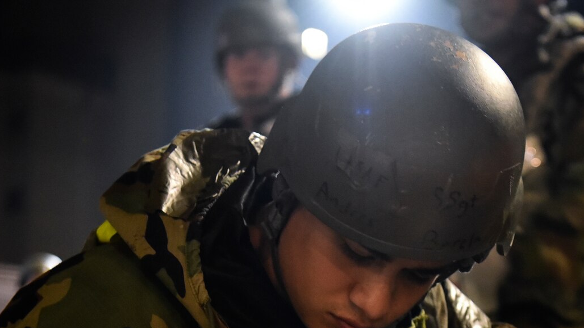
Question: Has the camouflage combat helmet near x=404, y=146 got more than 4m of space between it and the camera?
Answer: No.

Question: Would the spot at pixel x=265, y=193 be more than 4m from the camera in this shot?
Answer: No.

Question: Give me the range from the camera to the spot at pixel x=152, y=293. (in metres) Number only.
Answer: 1.68

